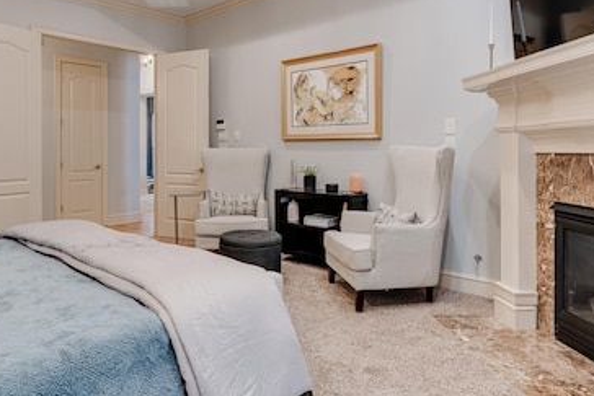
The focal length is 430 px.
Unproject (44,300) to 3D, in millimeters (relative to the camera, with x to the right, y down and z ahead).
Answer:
(-844, 339, 1376)

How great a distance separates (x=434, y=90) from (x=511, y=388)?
83.4 inches

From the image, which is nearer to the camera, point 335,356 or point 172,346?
point 172,346

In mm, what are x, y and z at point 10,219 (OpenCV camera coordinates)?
(-2573, 190, 3576)

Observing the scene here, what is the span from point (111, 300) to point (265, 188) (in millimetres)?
3256

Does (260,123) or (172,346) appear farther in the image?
(260,123)

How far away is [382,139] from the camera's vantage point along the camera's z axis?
3.82 m

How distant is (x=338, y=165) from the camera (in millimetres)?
4139

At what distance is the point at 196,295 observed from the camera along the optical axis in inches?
54.9

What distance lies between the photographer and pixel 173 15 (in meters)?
4.96

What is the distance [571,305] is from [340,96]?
7.48 ft

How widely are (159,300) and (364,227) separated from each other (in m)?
2.39

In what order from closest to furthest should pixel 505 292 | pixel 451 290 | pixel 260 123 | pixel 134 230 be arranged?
1. pixel 505 292
2. pixel 451 290
3. pixel 260 123
4. pixel 134 230

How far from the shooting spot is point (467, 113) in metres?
3.36

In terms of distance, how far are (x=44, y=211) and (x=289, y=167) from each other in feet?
10.1

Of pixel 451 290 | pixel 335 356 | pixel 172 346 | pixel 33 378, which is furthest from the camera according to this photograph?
pixel 451 290

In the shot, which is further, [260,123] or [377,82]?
[260,123]

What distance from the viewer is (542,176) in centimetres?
279

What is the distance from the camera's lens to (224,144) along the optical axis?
16.4 ft

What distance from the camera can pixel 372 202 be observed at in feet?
13.1

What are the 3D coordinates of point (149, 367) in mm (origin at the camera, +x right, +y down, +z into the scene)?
(-427, 472, 1234)

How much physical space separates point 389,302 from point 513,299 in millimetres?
754

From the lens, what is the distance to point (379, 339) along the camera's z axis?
264cm
